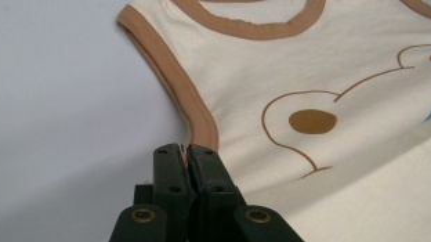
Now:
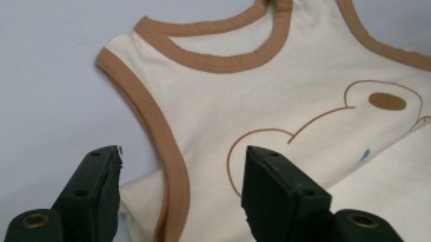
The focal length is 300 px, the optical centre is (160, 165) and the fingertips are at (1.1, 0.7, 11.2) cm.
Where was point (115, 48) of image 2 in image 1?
[139, 6]
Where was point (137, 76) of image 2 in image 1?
[161, 37]
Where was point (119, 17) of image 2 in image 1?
out of view
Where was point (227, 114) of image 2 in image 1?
[260, 77]
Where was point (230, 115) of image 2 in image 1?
[263, 78]
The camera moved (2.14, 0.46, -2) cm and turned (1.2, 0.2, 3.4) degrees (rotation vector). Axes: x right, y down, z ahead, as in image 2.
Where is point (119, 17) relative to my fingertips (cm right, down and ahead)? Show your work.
In image 1: out of view, so can't triangulate
Estimated depth ~ 21.2 cm
Right of the camera = (x - centre x) * depth / focal length = (119 - 160) * 21.2 / 300 = -2.9 cm
Down from the camera = (y - centre y) * depth / focal length = (17 - 165) * 21.2 / 300 = -10.5 cm
From the fingertips = (right, down, depth) - fingertips = (-2.9, -10.5, 21.2) - (1.1, 0.7, 11.2) = (-4.0, -11.2, 10.0) cm
Would the fingertips close on that exact spot? no
